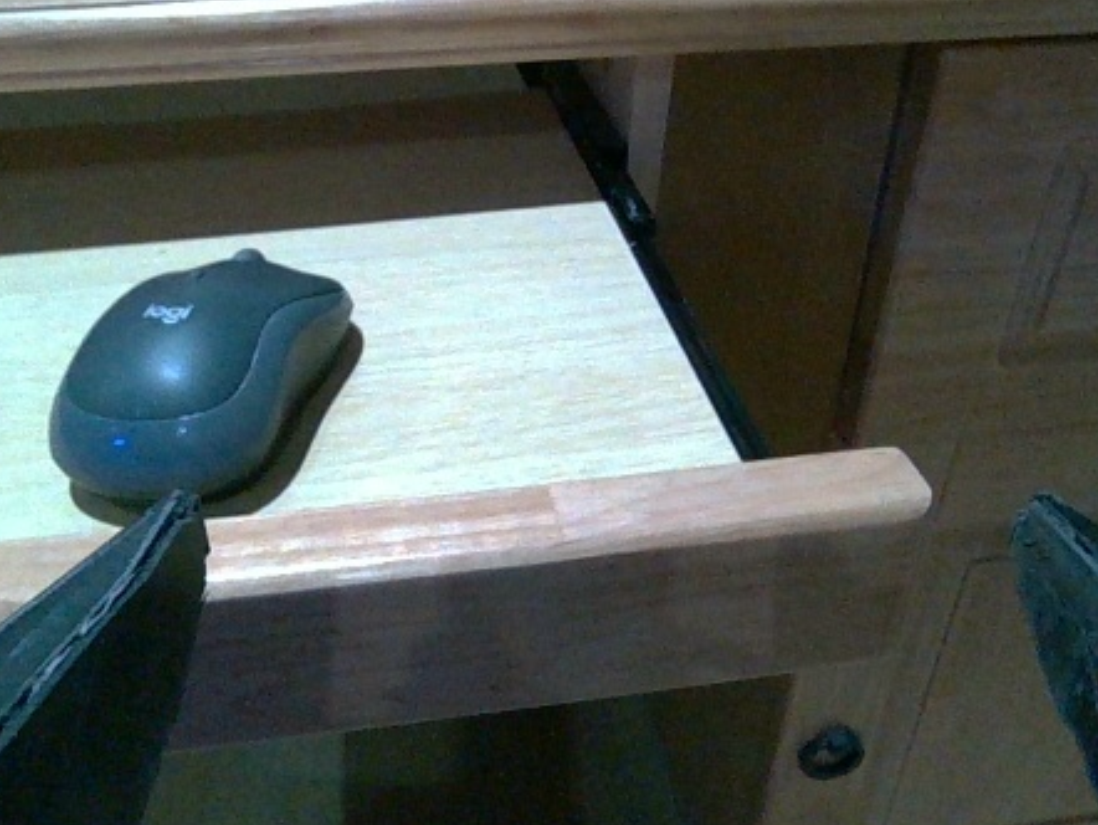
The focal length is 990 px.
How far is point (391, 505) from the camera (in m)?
0.194
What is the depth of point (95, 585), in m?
0.083
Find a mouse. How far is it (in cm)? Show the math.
Pixel: (199, 373)
Edges: (102, 315), (282, 435)
Span in the image = √((282 - 102)² + (435 - 315)²) = 216 px
True span ≈ 5.2 cm
Distance = focal length · true span / span in the image = 990 · 5.2 / 216 = 23.8 cm
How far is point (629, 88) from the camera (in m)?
0.371
